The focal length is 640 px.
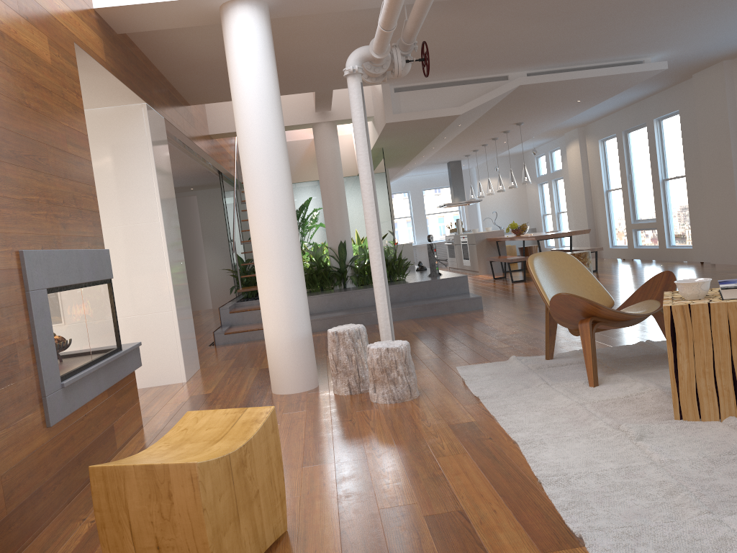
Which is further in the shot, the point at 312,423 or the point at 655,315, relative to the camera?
the point at 655,315

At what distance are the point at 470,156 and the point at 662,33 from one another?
7642 millimetres

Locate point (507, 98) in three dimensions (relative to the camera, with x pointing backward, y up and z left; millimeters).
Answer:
(-8110, 2263, -1760)

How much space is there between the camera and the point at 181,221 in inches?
500

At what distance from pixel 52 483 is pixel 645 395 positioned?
2.74 m

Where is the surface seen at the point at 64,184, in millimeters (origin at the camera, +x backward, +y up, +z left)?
(-3165, 455, 1508)

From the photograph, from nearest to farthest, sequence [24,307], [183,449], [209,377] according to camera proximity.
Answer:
[183,449] < [24,307] < [209,377]

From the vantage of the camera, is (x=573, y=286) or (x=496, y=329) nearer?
(x=573, y=286)

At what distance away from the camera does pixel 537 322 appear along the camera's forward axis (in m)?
5.94

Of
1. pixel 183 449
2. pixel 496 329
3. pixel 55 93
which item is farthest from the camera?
pixel 496 329

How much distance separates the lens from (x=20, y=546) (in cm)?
231

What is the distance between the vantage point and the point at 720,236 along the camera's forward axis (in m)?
8.92

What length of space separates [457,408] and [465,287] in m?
4.65

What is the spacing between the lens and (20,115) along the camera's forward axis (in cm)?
277

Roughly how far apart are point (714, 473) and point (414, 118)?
5741 millimetres

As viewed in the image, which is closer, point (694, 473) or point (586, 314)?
point (694, 473)

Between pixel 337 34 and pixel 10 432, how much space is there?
13.6 ft

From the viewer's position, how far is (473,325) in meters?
6.26

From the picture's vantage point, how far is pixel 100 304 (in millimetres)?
3456

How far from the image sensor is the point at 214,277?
12.6m

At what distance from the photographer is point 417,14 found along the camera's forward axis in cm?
419

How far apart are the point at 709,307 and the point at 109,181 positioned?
14.3ft

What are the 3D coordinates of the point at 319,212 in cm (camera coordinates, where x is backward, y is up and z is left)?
(-1277, 127, 97)
